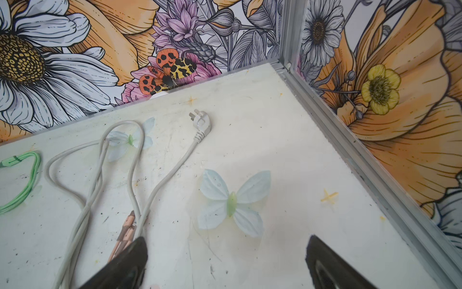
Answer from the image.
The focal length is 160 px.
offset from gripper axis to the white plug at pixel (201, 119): Left: 4cm, up: 1cm
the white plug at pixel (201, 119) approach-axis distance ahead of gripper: 22cm
